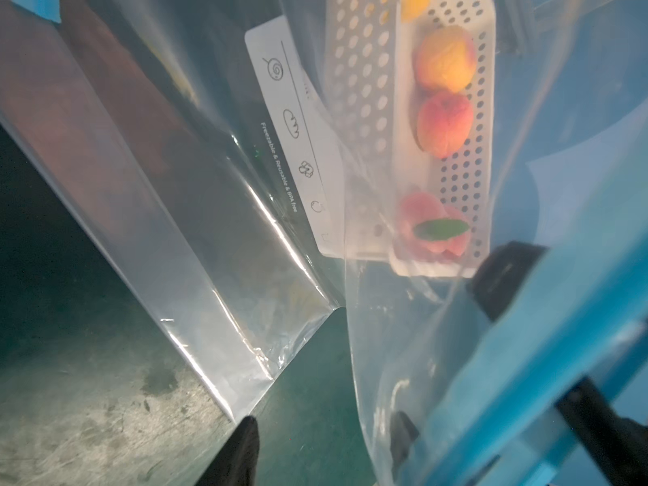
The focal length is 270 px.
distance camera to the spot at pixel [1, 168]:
11.6 cm
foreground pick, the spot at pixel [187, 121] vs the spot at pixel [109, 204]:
the spot at pixel [109, 204]
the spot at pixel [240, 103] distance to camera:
19.3 cm
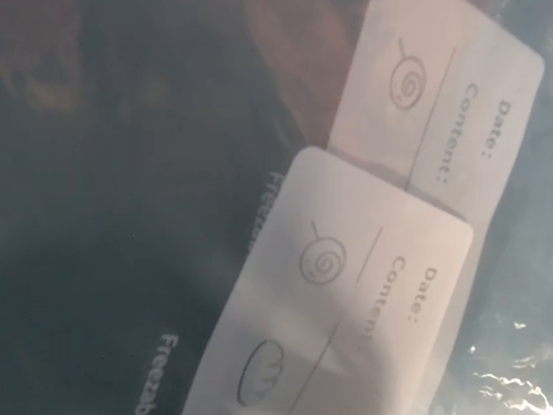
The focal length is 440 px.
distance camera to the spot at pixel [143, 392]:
8.2 cm
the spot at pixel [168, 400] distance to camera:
8.4 cm
